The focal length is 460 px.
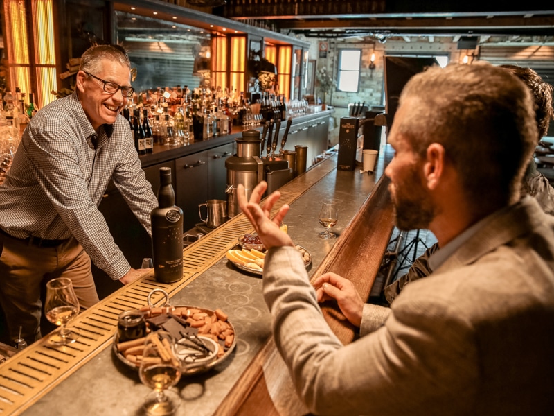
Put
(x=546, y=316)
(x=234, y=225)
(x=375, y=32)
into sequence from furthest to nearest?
(x=375, y=32), (x=234, y=225), (x=546, y=316)

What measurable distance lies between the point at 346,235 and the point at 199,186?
276 cm

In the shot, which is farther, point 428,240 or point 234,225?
point 428,240

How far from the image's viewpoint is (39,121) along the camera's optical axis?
2.05 meters

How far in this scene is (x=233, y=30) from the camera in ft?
21.3

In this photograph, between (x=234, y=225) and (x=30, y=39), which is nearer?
(x=234, y=225)

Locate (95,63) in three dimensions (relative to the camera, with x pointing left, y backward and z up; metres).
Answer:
(0.86, -2.16, 0.69)

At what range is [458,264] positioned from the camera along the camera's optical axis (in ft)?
2.96

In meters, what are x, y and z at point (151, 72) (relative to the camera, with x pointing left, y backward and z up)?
(1.55, -5.64, 1.67)

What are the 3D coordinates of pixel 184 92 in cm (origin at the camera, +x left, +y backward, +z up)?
(107, -532, 134)

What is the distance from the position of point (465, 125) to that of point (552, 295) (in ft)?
1.13

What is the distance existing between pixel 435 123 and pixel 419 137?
47 millimetres

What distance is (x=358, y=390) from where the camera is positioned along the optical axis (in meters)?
0.88

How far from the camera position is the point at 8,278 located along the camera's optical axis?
2.37 m

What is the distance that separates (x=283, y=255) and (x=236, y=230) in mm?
1117

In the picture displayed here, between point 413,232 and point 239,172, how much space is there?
408cm

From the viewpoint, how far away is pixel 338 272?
1.85m

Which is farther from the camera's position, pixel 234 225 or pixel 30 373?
pixel 234 225

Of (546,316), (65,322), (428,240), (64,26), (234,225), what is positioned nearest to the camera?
(546,316)

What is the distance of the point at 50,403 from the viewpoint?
1.01 meters

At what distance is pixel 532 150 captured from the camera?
36.1 inches

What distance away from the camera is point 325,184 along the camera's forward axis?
337cm

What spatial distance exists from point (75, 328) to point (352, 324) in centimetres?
84
